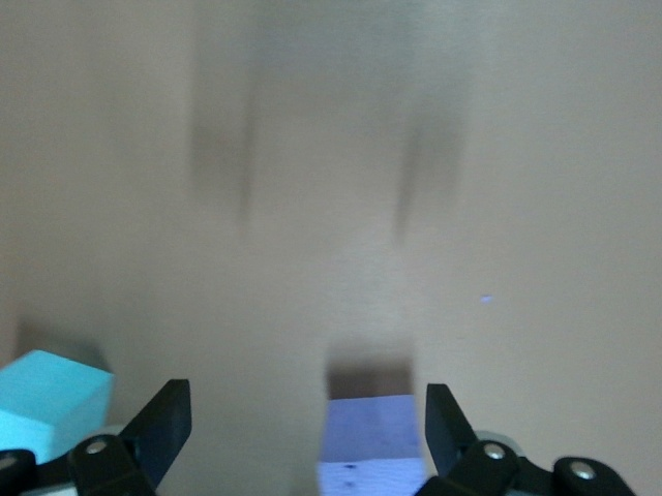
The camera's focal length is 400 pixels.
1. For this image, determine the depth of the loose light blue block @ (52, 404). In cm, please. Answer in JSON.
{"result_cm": 24.5}
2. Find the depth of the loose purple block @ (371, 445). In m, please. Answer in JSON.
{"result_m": 0.223}
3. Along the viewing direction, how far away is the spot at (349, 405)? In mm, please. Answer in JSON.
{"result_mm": 270}
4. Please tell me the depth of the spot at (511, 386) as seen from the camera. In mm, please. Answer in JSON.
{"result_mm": 268}
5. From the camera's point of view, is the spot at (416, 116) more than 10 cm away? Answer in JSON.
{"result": true}
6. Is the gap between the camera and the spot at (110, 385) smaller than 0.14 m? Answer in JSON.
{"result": false}
